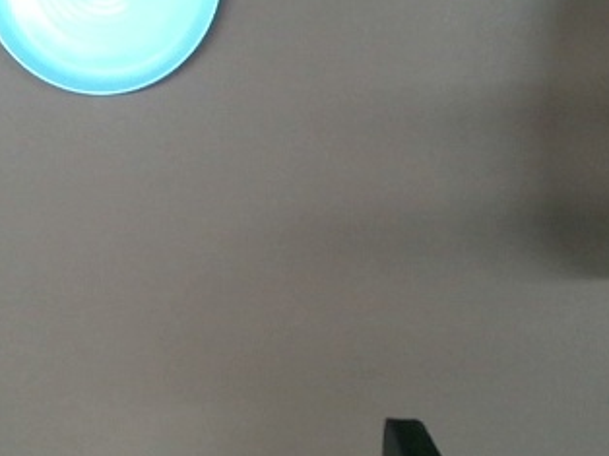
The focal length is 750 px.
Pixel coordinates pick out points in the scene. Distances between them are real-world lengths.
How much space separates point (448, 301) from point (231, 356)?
18.5 centimetres

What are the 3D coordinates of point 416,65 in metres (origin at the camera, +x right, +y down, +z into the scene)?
(0.086, -0.128, 0.596)

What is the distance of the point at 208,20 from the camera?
555 mm

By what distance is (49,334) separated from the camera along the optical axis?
61.5 centimetres

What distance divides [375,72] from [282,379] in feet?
0.869

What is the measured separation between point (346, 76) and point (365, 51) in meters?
0.024

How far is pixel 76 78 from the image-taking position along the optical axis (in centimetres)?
55.9

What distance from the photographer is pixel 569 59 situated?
608 mm

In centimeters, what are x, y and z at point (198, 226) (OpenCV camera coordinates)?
(-8.7, -0.2, 60.7)

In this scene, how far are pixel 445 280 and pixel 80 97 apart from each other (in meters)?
0.331

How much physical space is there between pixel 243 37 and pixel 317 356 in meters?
0.269

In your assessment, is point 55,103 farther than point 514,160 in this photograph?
No

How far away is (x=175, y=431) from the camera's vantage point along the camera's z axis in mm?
648

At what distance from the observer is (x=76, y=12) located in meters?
0.552

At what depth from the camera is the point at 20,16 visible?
0.544m

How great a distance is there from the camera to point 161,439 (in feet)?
2.126

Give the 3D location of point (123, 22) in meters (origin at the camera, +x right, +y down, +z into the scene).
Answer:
(-0.139, -0.158, 0.558)

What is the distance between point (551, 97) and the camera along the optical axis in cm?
61.4

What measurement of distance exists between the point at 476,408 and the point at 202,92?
0.353 metres

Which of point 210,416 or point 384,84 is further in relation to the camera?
point 210,416

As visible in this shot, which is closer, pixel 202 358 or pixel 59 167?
pixel 59 167
